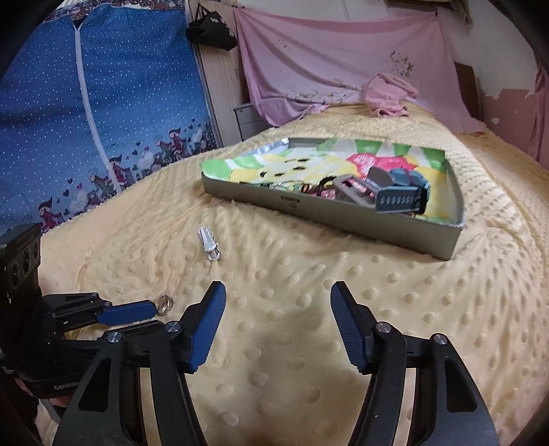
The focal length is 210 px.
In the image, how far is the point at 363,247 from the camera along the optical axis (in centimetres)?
16.7

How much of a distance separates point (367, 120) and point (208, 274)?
864mm

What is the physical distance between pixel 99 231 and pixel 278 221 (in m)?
0.286

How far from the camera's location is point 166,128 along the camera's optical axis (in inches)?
34.67

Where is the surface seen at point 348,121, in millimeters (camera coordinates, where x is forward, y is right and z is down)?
(757, 304, -458)

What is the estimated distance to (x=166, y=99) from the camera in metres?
0.834

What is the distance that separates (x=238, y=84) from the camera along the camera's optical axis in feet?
4.439

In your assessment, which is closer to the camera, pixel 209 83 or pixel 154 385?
pixel 154 385

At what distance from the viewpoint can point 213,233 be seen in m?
0.220

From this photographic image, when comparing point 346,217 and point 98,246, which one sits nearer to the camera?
point 346,217

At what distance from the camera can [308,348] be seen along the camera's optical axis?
0.110 metres

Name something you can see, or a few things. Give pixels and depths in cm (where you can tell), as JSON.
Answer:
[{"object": "blue patterned cover", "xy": [103, 103]}, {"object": "grey tray", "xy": [326, 209], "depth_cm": 18.9}, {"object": "clip", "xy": [209, 244], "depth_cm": 19.9}, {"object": "ring", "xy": [165, 304]}]

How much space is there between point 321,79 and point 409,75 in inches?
26.81

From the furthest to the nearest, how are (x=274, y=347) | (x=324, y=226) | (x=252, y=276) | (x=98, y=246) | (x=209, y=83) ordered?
(x=209, y=83) > (x=98, y=246) > (x=324, y=226) > (x=252, y=276) > (x=274, y=347)

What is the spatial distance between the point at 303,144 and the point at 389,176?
30.3 centimetres

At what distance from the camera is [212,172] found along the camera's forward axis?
0.328 meters

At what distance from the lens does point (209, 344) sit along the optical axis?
81 millimetres

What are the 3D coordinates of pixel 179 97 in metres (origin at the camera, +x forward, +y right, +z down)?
(0.902, -0.528, -0.738)
